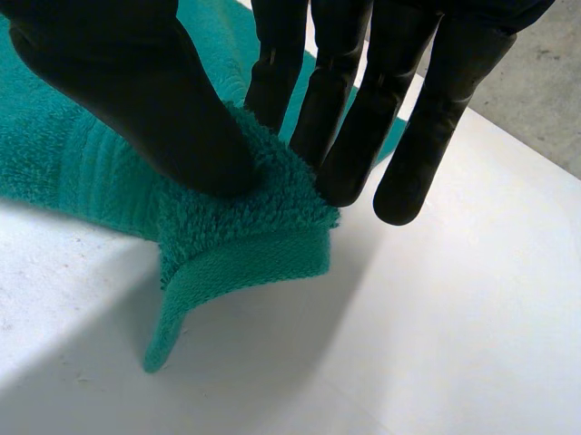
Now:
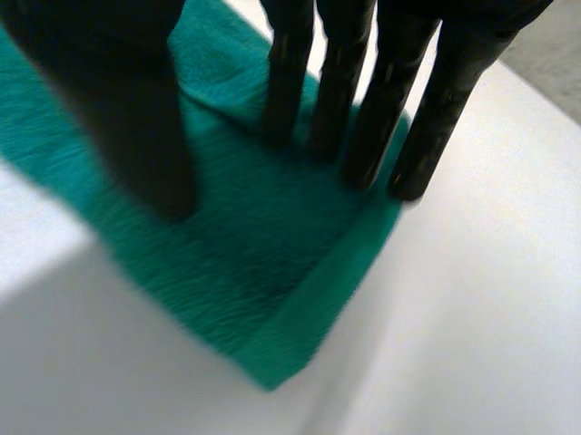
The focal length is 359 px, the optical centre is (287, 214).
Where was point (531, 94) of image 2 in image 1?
[511, 141]
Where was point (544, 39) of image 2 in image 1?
[514, 93]
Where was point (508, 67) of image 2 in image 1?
[487, 119]
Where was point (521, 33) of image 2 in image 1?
[493, 90]
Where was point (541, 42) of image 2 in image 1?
[512, 96]
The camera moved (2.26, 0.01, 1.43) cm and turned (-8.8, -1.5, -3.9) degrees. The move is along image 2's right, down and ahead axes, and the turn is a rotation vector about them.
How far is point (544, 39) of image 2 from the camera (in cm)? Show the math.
Same point in image 1: (514, 93)
Lens distortion: small
With the camera's turn undone = (514, 93) rotated by (8.8, 1.5, 3.9) degrees = (553, 43)
Parallax in x = 553 - 544 = 9 px, too small to triangulate
Depth by eye: about 46.7 cm
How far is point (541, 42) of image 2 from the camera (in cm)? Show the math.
Same point in image 1: (512, 96)
Lens distortion: small
With the camera's turn undone = (512, 96) rotated by (8.8, 1.5, 3.9) degrees = (550, 46)
Parallax in x = 550 - 541 = 9 px, too small to triangulate
Depth by eye: about 47.1 cm
